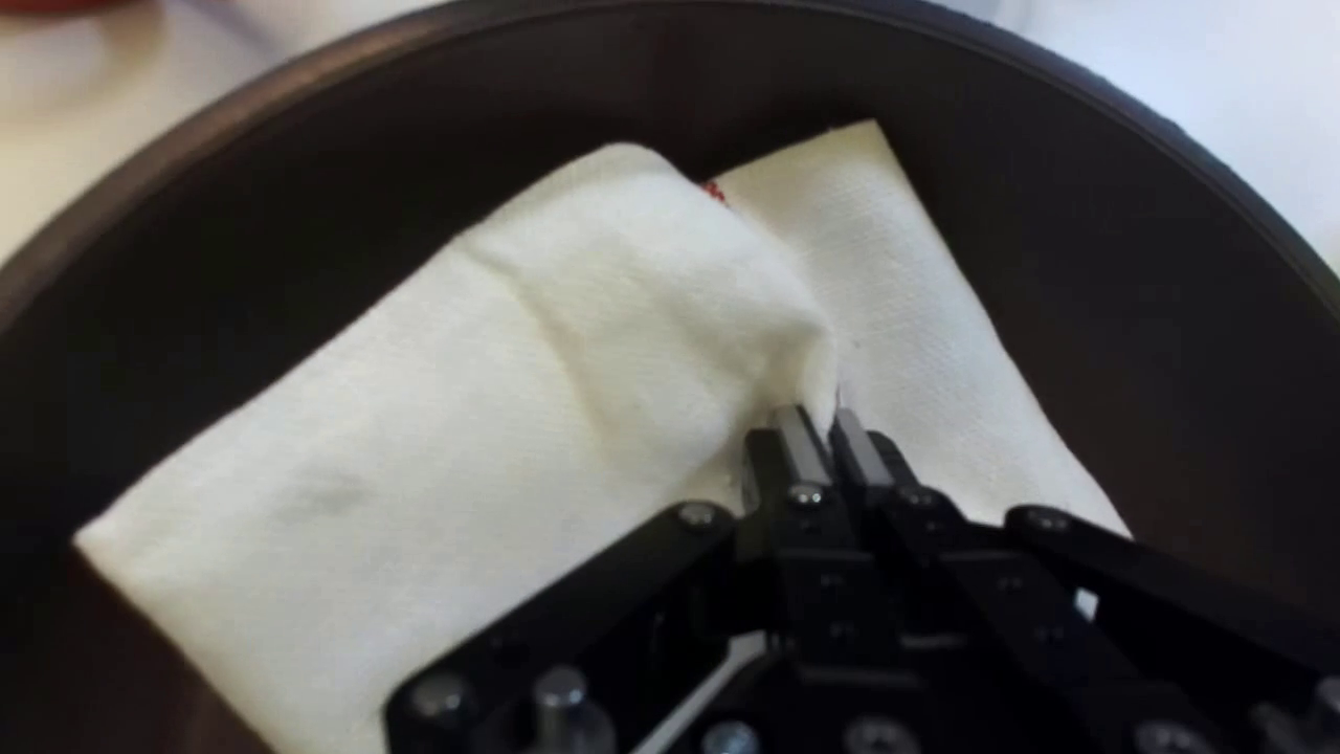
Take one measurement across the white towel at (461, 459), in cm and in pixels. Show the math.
Real span ≈ 18.8 cm
Endpoints: (98, 569), (978, 304)
Span in the image = sqrt((978 - 98)^2 + (569 - 304)^2) = 919 px
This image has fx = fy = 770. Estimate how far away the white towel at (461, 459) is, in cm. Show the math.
Distance from the camera = focal length * real span / span in the image = 770 * 18.8 / 919 = 15.8 cm
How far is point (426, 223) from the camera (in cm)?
15.9
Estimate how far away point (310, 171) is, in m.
0.136
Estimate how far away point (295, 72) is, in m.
0.127
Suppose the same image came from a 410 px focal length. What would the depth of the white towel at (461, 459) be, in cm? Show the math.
Distance from the camera = focal length * real span / span in the image = 410 * 18.8 / 919 = 8.4 cm
